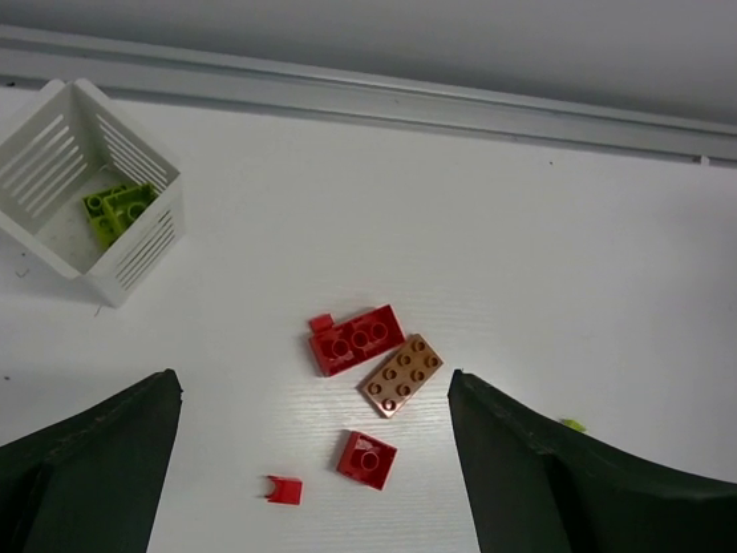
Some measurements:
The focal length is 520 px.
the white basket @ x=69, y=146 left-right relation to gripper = Left
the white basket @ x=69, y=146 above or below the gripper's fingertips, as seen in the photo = Above
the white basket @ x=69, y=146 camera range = 31.2 cm
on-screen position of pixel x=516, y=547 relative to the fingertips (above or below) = Below
